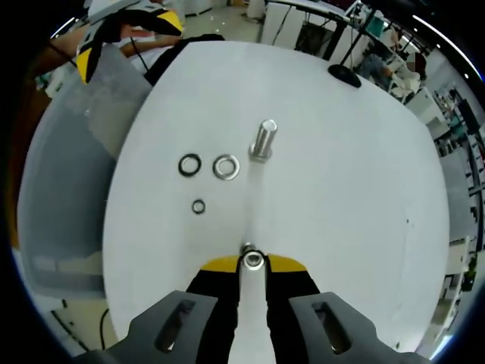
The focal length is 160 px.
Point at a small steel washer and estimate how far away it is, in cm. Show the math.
Position in the image: (226, 157)
Edge pixels: (213, 167), (239, 167)
Size in pixels = 239 - 213 = 26 px
Physical size ≈ 3.6 cm
Distance from the camera = focal length × physical size / size in pixels = 160 × 3.6 / 26 = 22.2 cm
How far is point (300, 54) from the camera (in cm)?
33.3
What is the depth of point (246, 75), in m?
0.276
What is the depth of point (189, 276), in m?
0.169
